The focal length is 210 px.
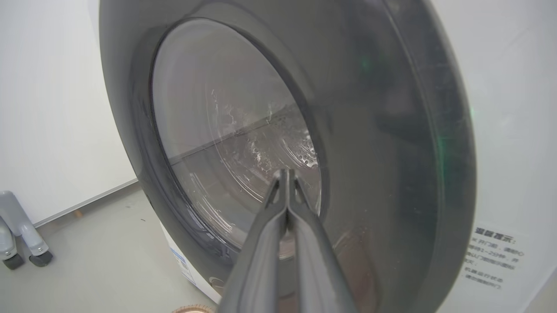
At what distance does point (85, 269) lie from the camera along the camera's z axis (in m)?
0.64

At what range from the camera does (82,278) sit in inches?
23.73

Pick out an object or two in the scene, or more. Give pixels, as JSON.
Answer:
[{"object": "door", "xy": [370, 131]}]
